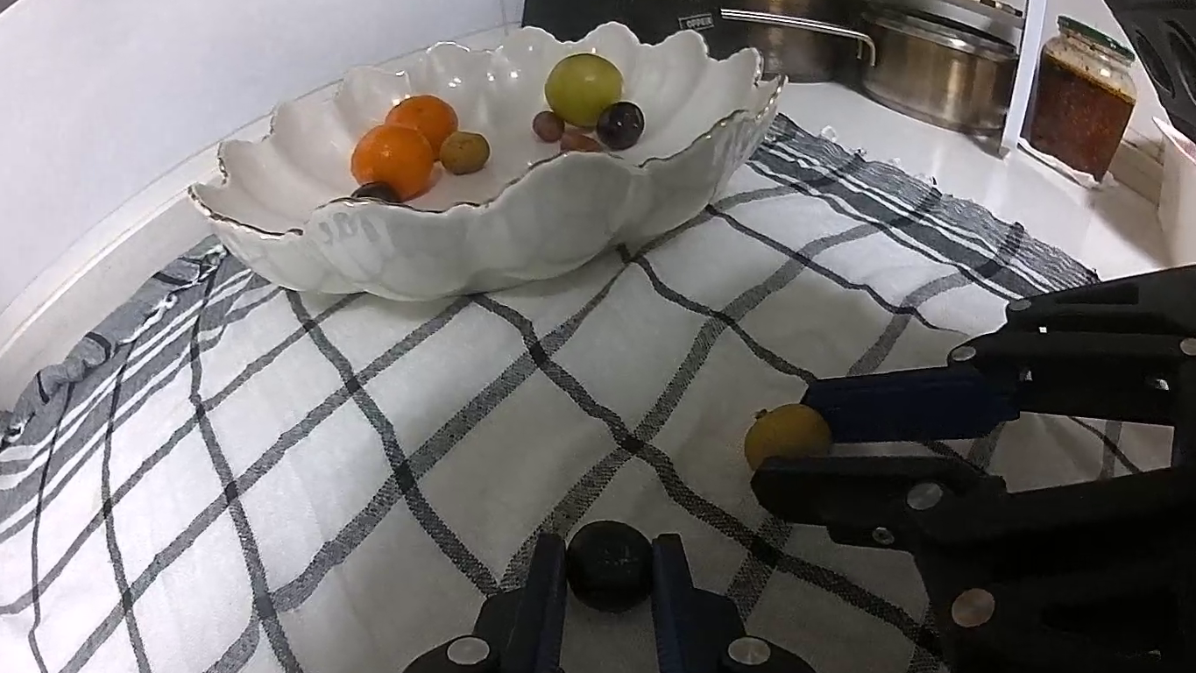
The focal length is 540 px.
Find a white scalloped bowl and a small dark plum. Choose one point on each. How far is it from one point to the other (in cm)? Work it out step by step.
White scalloped bowl: at (483, 247), depth ≈ 15.7 cm
Small dark plum: at (608, 565), depth ≈ 11.8 cm
Offset in the image plane ≈ 9.3 cm
Depth offset = 15.7 − 11.8 = 3.9 cm
Total distance = √(offset in the image plane² + depth offset²) = √(9.3² + 3.9²) = 10.1 cm
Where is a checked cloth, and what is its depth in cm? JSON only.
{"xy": [350, 518], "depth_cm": 14.5}
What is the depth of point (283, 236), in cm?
14.3
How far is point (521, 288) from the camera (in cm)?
20.9
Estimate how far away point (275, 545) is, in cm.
13.9
